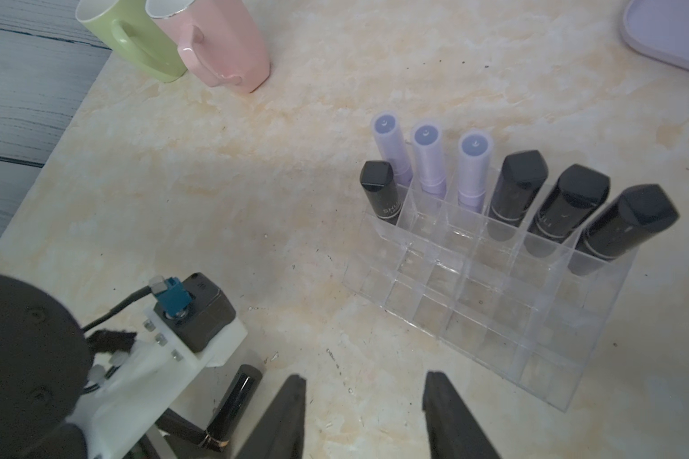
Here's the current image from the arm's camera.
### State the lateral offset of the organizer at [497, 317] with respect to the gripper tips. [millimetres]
92 mm to the right

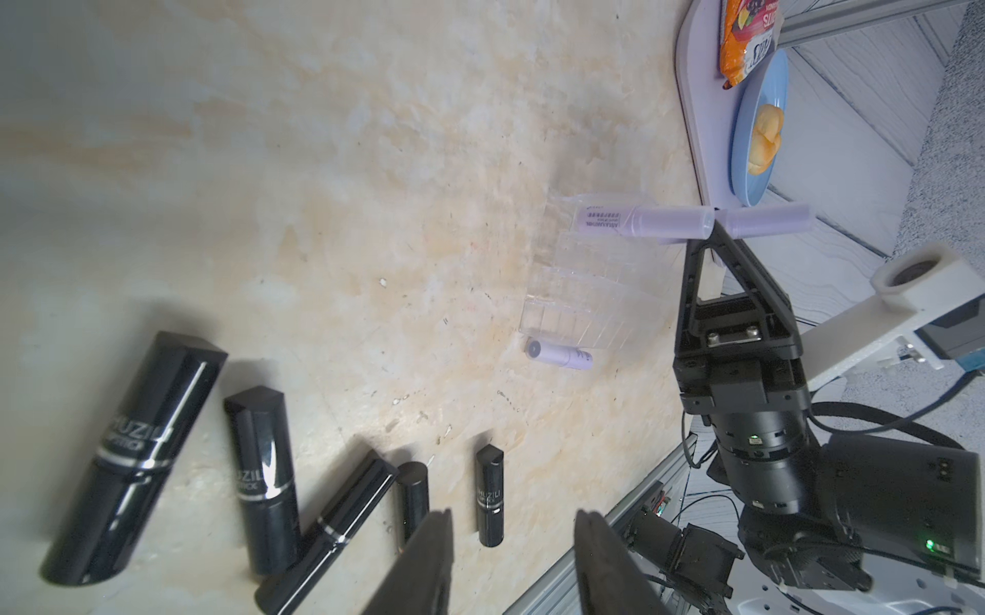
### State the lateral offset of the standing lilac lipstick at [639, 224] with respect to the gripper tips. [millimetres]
79 mm to the right

